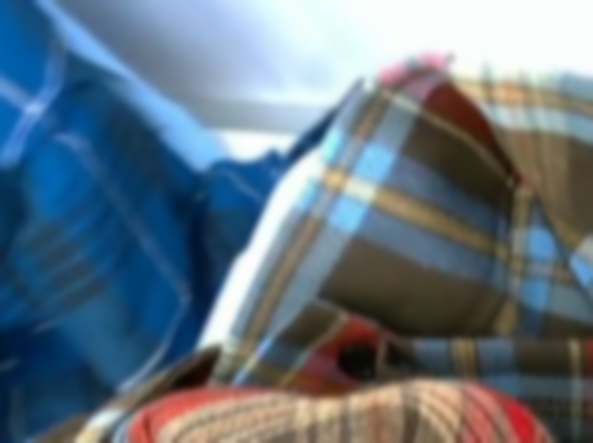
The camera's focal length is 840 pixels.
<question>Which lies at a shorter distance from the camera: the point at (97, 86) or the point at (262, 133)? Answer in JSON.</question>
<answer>{"result": "point at (97, 86)"}</answer>
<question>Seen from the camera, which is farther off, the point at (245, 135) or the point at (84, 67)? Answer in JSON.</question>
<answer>{"result": "point at (245, 135)"}</answer>
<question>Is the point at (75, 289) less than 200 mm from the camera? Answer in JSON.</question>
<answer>{"result": false}</answer>
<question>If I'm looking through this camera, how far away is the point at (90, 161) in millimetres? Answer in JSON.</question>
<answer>{"result_mm": 386}</answer>
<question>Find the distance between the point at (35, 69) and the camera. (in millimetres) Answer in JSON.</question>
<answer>{"result_mm": 374}</answer>
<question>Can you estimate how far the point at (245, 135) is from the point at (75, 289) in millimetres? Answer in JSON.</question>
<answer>{"result_mm": 173}</answer>
